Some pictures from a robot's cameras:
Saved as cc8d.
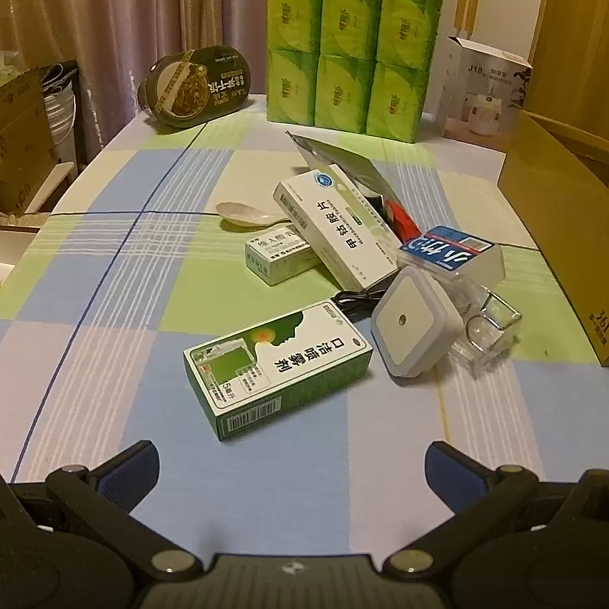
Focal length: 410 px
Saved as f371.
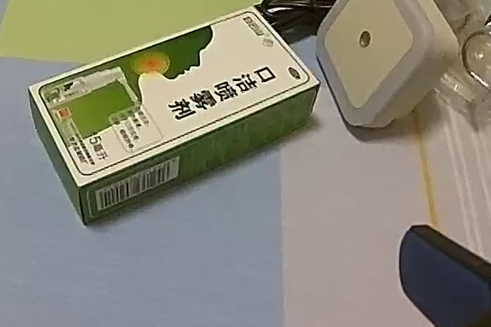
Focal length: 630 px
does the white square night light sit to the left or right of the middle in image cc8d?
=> right
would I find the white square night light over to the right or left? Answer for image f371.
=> right
